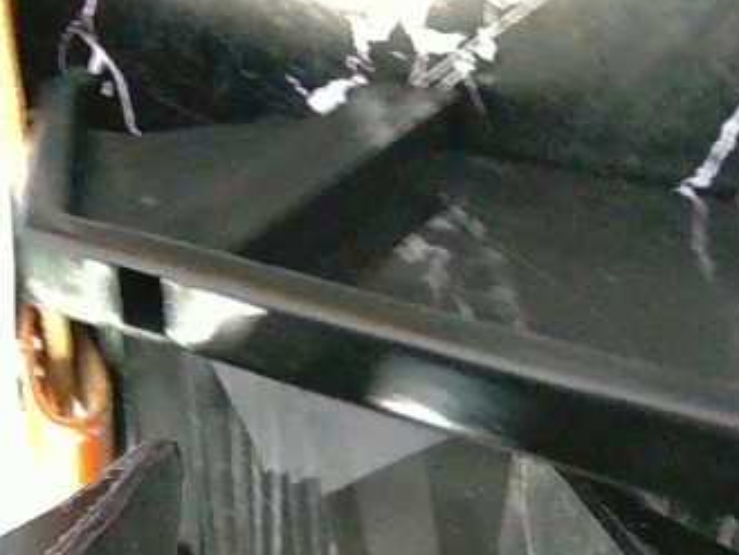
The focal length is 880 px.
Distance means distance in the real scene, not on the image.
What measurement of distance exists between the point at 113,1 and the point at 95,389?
0.09 metres

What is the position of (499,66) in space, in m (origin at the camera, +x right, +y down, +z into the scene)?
(0.021, -0.034, 0.145)

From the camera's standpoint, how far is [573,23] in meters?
0.14

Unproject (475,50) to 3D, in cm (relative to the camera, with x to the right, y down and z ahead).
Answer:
(1.7, -3.6, 14.6)

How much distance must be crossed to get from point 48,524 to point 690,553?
2.85 inches

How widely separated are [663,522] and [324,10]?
10.0cm

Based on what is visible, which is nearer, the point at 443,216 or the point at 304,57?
the point at 443,216

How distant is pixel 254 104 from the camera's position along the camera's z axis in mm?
168

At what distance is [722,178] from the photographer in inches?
5.39

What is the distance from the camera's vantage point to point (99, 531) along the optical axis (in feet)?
0.33

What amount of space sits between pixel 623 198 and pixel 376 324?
0.06 m

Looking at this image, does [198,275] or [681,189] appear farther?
[681,189]

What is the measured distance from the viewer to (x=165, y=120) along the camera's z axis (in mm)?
177

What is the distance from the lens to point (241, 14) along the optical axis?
161 mm

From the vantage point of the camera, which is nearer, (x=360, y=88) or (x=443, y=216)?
(x=443, y=216)

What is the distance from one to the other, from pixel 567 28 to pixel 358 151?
39 millimetres

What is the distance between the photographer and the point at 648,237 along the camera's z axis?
0.12m

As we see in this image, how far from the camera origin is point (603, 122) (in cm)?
14.1

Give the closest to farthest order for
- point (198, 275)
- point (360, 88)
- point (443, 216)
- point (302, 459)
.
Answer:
1. point (198, 275)
2. point (443, 216)
3. point (360, 88)
4. point (302, 459)

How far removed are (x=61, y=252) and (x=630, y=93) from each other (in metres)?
0.09

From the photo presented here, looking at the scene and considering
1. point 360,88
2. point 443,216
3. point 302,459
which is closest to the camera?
point 443,216

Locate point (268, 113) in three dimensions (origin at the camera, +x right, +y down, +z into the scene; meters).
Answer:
(-0.019, -0.030, 0.167)

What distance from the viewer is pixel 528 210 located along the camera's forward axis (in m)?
0.13
